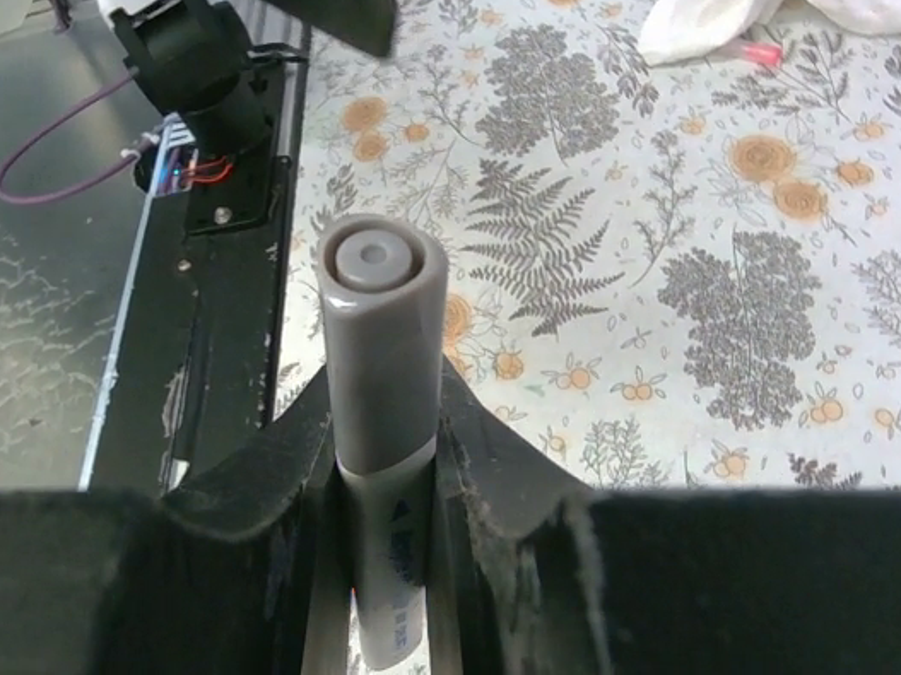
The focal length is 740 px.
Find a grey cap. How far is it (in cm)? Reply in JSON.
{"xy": [378, 260], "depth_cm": 9.3}
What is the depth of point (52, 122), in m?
0.737
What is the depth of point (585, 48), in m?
0.590
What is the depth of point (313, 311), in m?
0.520
